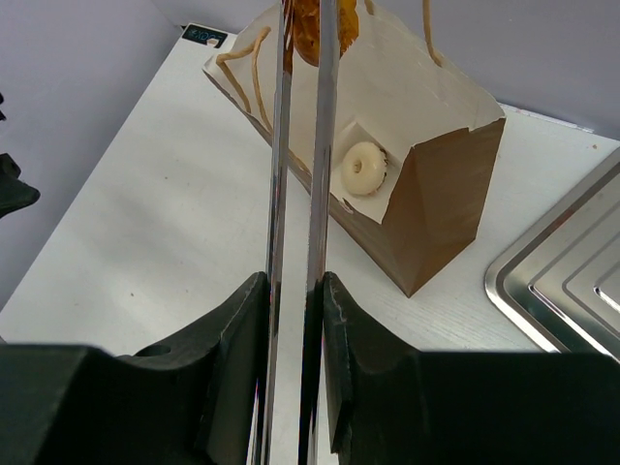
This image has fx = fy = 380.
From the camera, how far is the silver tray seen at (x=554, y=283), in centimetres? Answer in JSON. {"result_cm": 42.1}
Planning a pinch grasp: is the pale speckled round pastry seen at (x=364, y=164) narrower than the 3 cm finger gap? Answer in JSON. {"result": false}
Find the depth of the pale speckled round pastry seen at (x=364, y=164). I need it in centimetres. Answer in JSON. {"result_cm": 51.1}
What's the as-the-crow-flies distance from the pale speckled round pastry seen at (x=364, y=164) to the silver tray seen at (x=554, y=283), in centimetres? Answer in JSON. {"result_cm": 26.6}
